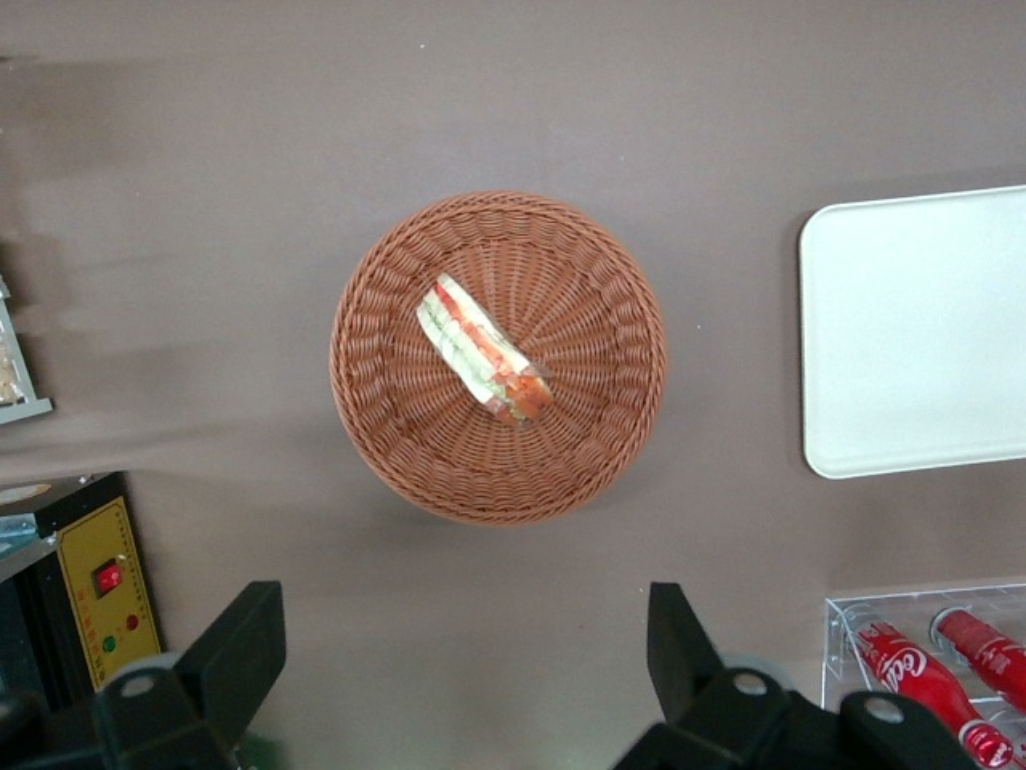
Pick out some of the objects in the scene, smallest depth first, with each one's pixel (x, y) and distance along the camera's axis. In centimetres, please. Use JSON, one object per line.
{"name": "wrapped sandwich", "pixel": [496, 374], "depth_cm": 47.0}
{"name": "black and yellow machine", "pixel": [76, 608], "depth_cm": 52.0}
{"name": "red soda bottle", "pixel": [893, 660], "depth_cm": 57.0}
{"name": "brown wicker basket", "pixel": [563, 289], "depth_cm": 57.2}
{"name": "red soda bottle", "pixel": [996, 658], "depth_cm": 57.3}
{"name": "white tray", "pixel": [914, 308], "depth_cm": 59.5}
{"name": "clear plastic bin", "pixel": [1004, 607], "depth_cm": 65.1}

